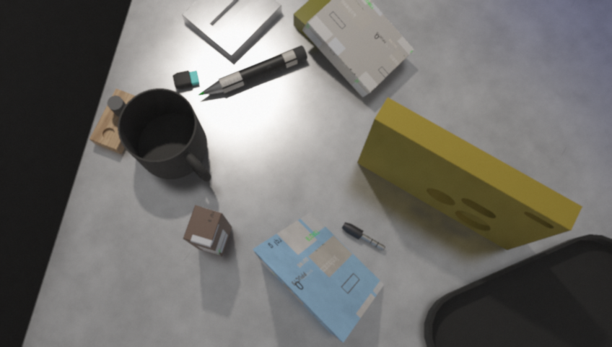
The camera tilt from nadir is 15°.
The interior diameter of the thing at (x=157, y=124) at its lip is 7.9 cm.
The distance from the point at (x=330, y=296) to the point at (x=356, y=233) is 10.5 cm.
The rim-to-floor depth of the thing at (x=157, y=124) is 6.9 cm.
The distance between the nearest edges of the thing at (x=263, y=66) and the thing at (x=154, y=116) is 2.5 cm.
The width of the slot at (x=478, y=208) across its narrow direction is 2.1 cm.
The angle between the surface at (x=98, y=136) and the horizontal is 1°.
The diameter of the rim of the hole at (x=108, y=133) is 1.4 cm.
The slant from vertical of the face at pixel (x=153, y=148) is 90°.
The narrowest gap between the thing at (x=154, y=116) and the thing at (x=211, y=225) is 3.6 cm.
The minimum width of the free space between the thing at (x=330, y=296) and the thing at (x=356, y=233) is 1.2 cm.
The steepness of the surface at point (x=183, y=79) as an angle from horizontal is 0°.
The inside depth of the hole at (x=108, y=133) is 0.4 cm.
